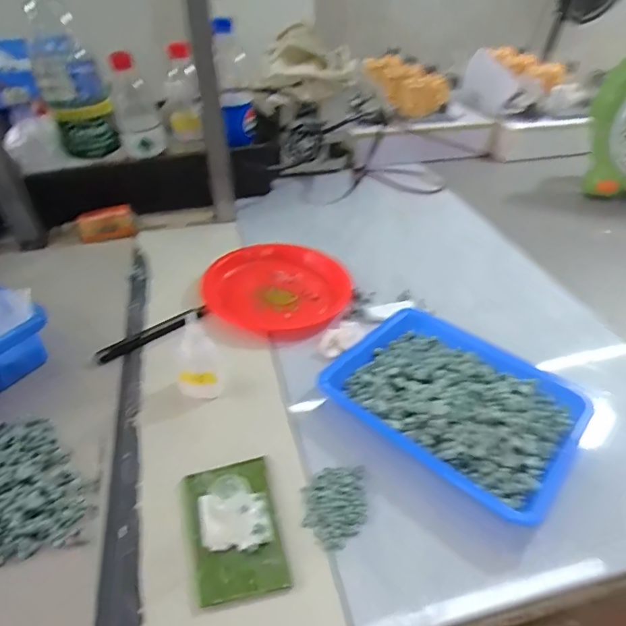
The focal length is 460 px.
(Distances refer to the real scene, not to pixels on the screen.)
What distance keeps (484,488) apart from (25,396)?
0.420m

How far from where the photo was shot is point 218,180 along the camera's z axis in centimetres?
70.8

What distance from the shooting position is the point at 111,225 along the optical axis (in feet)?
2.159

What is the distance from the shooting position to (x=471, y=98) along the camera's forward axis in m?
1.024

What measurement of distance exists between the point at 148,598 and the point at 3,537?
0.382 feet

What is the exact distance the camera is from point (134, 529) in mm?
345

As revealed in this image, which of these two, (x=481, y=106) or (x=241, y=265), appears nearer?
(x=241, y=265)

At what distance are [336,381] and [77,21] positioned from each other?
652 millimetres

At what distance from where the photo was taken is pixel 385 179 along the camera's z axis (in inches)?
32.94

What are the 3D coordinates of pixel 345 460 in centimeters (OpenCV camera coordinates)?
(2.8, 12.8, 39.9)

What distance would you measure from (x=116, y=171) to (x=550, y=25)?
2540mm

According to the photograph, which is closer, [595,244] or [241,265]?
[241,265]

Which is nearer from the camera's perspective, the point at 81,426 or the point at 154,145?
the point at 81,426

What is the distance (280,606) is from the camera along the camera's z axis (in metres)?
0.308

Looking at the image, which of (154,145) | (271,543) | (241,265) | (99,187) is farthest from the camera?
(154,145)

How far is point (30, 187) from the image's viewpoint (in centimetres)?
62.5

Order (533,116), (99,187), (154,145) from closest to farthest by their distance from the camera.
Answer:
(99,187) < (154,145) < (533,116)

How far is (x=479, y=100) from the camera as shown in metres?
1.019

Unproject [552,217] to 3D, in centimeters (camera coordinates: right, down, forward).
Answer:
(41.7, -16.6, 80.2)

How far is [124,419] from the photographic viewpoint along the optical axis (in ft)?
1.370

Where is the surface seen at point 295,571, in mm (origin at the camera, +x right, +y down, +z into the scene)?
(-12, 182, 324)

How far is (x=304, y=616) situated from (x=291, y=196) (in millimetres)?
641

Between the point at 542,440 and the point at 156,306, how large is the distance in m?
0.437
